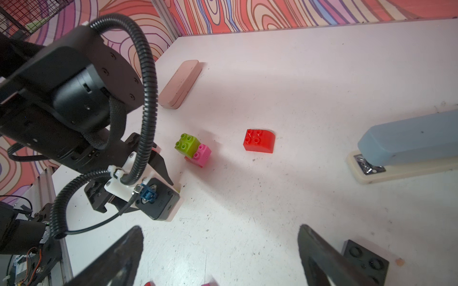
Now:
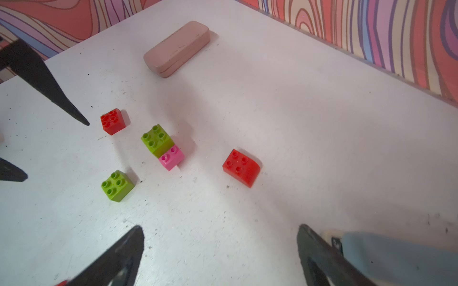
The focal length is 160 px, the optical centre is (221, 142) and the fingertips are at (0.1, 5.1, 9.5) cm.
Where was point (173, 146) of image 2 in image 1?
[200, 144]
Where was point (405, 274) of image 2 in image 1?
[414, 140]
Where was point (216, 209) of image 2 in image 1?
[251, 180]
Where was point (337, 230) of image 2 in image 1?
[356, 149]
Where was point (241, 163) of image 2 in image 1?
[257, 135]
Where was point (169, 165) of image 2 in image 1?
[202, 159]
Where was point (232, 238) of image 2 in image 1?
[272, 195]
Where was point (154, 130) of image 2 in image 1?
[182, 137]
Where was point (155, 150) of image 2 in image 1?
[188, 151]
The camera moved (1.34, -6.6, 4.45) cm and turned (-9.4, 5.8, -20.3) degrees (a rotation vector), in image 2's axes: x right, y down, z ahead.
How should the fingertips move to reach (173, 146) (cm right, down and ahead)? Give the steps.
In image 1: (200, 144)
Lens distortion: small
Corrected for the turn = (200, 144) rotated by (9.4, -5.8, 20.3) degrees = (188, 107)
Disparity in y = 107 − 146 = -39 px
Pixels from centre = 107 − 142 = -35 px
Depth = (focal length × move down − pixels from centre × move ahead) ÷ disparity = (160 × (-6.6) − (-35) × 4.45) ÷ (-39) = (-1056 − (-155.75)) ÷ (-39) = -900.25 ÷ (-39) = 23.1 cm
Right of the camera = (x − centre x) × depth ÷ focal length = (173 − 221) × 23.1 ÷ 160 = -6.9 cm
Down from the camera = (y − centre y) × depth ÷ focal length = (146 − 142) × 23.1 ÷ 160 = 0.6 cm
From the fingertips = (right, down, depth) − fingertips = (-6.9, 0.6, 23.1) − (0.1, 5.1, 9.5) = (-7.0, -4.5, 13.6) cm
Between the fingers? no
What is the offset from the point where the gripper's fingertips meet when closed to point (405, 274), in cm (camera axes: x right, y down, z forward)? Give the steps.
In image 1: (414, 140)
Lens distortion: small, but non-square pixels can throw off triangulation
Depth ≈ 12.7 cm
Right of the camera ≈ 14.6 cm
Down from the camera ≈ 9.7 cm
From the fingertips = (right, down, depth) − fingertips = (14.6, 9.7, 12.7) − (0.1, 5.1, 9.5) = (14.5, 4.6, 3.2) cm
Between the fingers? no
